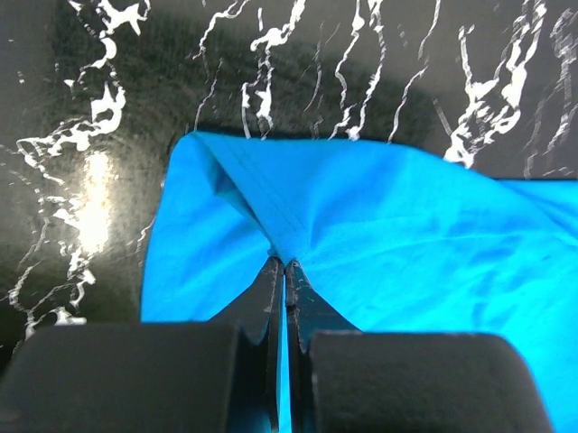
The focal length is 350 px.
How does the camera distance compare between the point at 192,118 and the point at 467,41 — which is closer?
the point at 192,118

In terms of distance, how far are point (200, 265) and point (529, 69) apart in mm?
287

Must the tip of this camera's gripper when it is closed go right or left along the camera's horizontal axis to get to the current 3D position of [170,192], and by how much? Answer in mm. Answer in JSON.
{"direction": "left", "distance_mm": 72}

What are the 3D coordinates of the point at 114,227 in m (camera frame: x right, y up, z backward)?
(-0.109, -0.005, -0.217)

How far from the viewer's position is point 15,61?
18.0 cm

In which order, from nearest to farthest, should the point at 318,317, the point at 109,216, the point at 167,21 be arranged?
1. the point at 318,317
2. the point at 167,21
3. the point at 109,216

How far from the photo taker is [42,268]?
0.212m

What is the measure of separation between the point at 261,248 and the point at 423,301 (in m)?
0.144

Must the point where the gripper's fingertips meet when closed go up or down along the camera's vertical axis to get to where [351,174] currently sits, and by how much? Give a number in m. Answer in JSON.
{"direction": "up", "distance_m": 0.048}

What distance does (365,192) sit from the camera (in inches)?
9.07

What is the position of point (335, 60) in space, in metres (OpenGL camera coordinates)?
(0.029, 0.103, -0.226)

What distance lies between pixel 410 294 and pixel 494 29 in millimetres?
205

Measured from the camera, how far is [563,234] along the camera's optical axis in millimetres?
304

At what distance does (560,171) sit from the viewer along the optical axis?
12.15 inches

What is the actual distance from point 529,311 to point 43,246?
0.385m

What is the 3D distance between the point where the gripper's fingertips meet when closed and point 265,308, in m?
0.061

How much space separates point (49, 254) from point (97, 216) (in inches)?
1.47

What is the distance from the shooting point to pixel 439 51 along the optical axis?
0.801 feet

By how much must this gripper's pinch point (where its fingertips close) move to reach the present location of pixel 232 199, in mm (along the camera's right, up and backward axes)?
(-35, 32, -74)

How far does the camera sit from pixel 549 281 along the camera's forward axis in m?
0.313

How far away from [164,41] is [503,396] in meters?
0.221

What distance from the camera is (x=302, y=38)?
21.6cm

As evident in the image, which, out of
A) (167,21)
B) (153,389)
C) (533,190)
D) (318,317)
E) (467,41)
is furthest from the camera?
(533,190)

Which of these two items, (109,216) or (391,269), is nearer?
(109,216)

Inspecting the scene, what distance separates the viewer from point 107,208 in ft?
0.697

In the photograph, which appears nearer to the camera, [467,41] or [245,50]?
[245,50]

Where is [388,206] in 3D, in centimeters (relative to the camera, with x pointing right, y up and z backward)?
(6.6, 0.9, -23.8)
